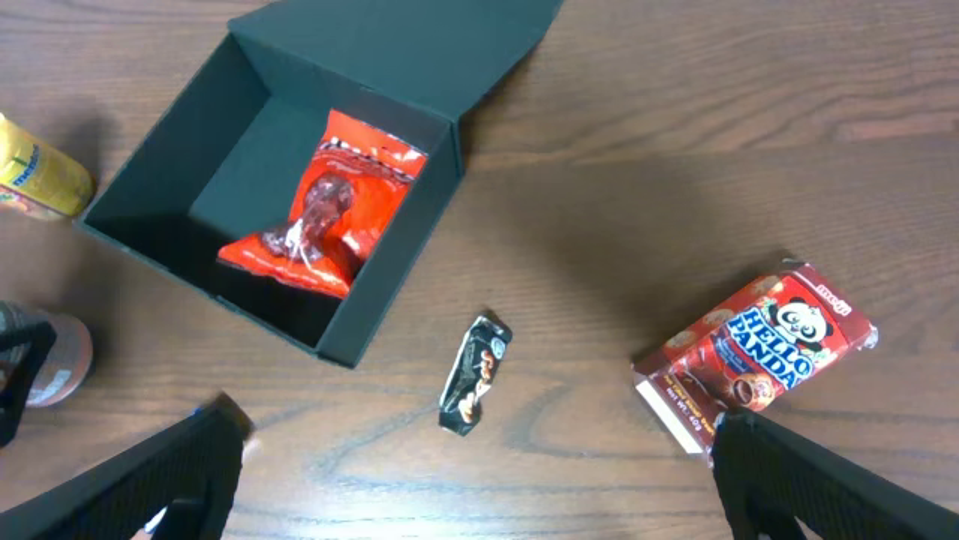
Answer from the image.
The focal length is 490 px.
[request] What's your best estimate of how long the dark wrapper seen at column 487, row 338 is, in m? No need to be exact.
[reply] 0.08
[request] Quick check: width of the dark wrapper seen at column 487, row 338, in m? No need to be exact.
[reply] 0.03
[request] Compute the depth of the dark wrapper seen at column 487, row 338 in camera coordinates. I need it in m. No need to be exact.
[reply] 0.35
